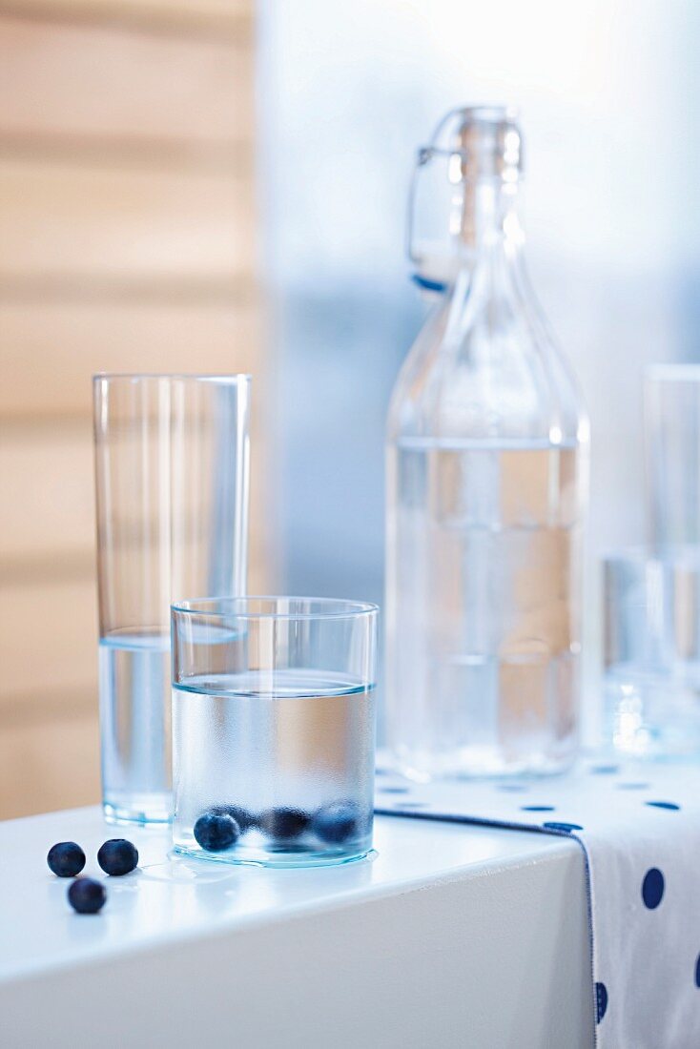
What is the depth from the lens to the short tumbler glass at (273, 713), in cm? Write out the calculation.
Edge pixels: (273, 596), (273, 864)
Actual span across the line of sight ≈ 9.4 cm
Apparent span = 864 - 596 = 268 px
Focal length ≈ 3080 px
Distance from the camera = focal length · actual span / apparent span = 3080 · 9.4 / 268 = 108.0 cm
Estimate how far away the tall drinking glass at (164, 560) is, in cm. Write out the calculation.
Edge pixels: (164, 376), (164, 824)
Actual span across the line of sight ≈ 16.8 cm
Apparent span = 824 - 376 = 448 px
Distance from the camera = focal length · actual span / apparent span = 3080 · 16.8 / 448 = 115.5 cm
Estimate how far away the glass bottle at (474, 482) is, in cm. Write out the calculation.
Edge pixels: (487, 105), (487, 778)
Actual span across the line of sight ≈ 27.4 cm
Apparent span = 778 - 105 = 673 px
Distance from the camera = focal length · actual span / apparent span = 3080 · 27.4 / 673 = 125.4 cm
